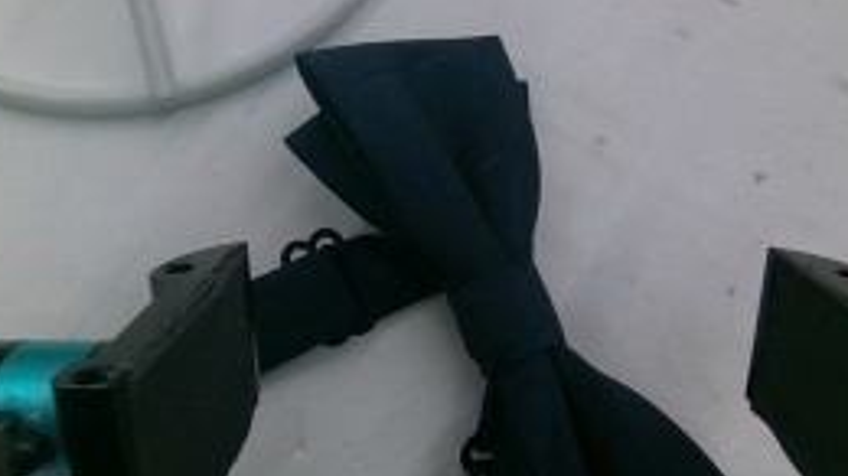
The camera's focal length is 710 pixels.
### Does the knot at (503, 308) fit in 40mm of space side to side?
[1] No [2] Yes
[2] Yes

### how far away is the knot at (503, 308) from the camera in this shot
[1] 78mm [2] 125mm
[2] 125mm

